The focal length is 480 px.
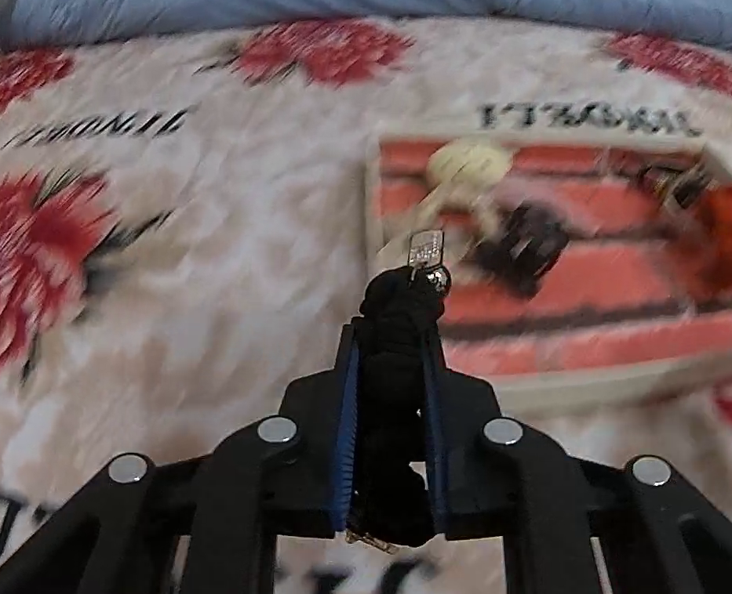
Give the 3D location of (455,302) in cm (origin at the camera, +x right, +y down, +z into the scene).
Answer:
(5.2, 0.4, 28.2)

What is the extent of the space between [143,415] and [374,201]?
0.19 meters

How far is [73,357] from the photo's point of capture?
0.846 ft

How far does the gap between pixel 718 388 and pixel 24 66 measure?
1.04 meters

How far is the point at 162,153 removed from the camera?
0.41 m

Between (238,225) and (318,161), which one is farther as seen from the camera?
(318,161)

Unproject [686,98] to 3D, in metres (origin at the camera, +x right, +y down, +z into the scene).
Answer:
(0.415, -0.241, 0.487)

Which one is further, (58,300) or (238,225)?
(238,225)

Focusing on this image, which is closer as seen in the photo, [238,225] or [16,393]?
[16,393]

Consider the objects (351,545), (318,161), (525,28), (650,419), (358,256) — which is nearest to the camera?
(351,545)

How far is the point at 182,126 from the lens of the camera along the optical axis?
0.45 m

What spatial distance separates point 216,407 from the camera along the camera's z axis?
0.24m

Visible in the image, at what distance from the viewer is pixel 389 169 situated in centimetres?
37.4

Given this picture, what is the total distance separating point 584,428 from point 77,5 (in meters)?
0.94

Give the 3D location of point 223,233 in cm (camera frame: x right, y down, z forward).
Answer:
(-10.3, -4.3, 33.7)

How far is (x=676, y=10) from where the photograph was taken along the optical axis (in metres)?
0.62

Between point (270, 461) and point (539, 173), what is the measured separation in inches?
14.30

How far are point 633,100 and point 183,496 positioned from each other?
59.4 centimetres

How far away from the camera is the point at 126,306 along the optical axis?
0.944 feet

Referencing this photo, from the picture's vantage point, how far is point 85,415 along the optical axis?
0.766ft

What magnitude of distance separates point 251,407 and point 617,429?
0.19 metres

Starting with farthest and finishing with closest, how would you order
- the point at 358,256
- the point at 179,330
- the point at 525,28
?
the point at 525,28, the point at 358,256, the point at 179,330

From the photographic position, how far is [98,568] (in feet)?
0.16
